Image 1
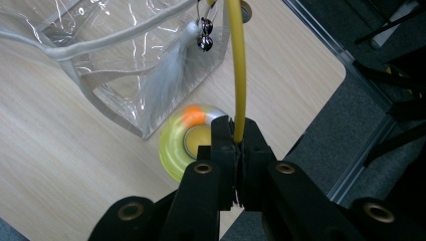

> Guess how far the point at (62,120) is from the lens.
Roughly 34.3 cm.
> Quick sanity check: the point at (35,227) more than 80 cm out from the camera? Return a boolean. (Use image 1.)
false
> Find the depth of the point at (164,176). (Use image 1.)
I'd estimate 36.7 cm.
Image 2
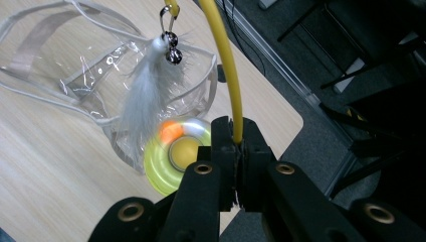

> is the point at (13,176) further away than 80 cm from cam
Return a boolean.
false
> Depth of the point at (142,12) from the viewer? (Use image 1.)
I'd estimate 38.5 cm.
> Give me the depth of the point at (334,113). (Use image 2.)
Somewhere near 139.4 cm.
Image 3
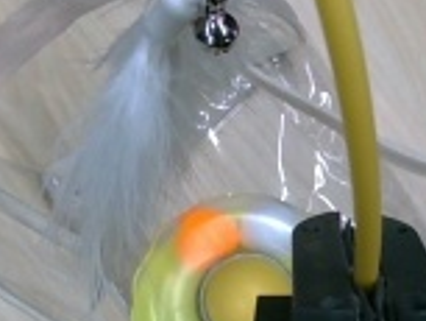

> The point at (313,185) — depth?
About 42.2 cm.
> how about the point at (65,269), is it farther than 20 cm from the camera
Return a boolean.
true
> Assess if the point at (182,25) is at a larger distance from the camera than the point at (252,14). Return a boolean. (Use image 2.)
false
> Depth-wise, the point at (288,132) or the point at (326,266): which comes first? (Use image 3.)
Going with the point at (326,266).
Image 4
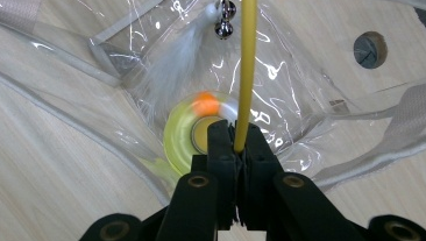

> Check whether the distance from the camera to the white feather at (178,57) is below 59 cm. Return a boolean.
true
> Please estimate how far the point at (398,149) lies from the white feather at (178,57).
About 24.3 cm apart.
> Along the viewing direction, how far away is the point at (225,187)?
The camera is 8.2 cm from the point at (225,187).
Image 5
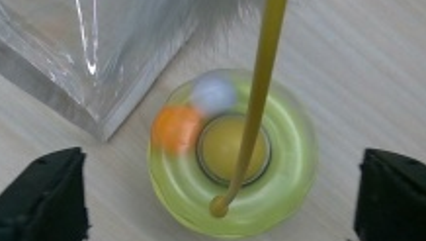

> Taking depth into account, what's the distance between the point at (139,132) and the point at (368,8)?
It's about 17.1 cm.
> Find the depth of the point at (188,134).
20.7 cm, roughly.
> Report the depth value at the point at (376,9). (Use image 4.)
Approximately 33.9 cm.
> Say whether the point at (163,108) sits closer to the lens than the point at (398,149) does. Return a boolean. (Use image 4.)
false
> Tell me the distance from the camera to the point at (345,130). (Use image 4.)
Maybe 33.3 cm.
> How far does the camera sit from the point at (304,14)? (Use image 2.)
The depth is 118.1 cm.
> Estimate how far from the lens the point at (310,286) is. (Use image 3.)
The depth is 8.5 cm.
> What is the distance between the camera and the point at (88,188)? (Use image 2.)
It's roughly 41.6 cm from the lens.
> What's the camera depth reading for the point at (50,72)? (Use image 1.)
Close to 34.6 cm.
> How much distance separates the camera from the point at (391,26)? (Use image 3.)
It's roughly 45.5 cm from the lens.
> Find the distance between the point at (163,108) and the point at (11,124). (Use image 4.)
They're about 17.0 cm apart.
